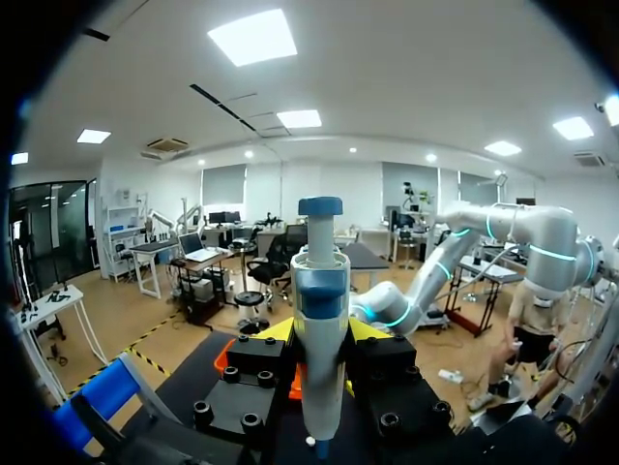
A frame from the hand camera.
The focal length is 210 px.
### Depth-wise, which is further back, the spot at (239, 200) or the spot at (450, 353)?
The spot at (239, 200).

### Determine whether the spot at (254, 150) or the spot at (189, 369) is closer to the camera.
The spot at (189, 369).

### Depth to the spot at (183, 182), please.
~4.78 meters.

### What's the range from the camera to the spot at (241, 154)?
~4.19 meters.

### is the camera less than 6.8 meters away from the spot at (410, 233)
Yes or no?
Yes.

